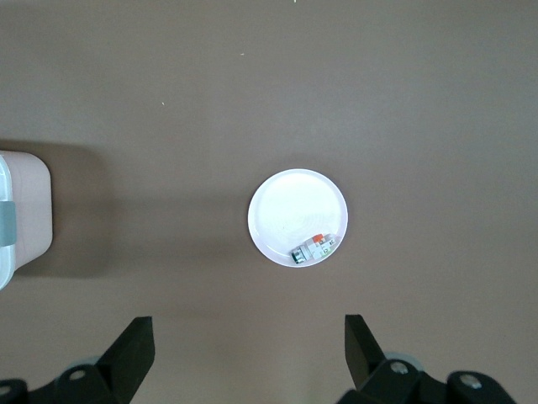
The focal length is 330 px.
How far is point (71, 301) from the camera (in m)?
0.640
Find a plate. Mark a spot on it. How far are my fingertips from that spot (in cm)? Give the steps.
Where the fingertips would meet: at (249, 321), depth ~ 16.4 cm
Plate: at (298, 205), depth ~ 61.2 cm
Forward = object depth - fingertip depth = 61.2 - 16.4 = 44.8 cm
Right of the fingertips ~ 6.2 cm
Down from the fingertips ~ -5.5 cm
Straight-line distance = sqrt(forward**2 + right**2 + down**2) = sqrt(44.8**2 + 6.2**2 + (-5.5)**2) = 45.6 cm
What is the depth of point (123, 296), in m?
0.639
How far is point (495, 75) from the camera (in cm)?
58.2
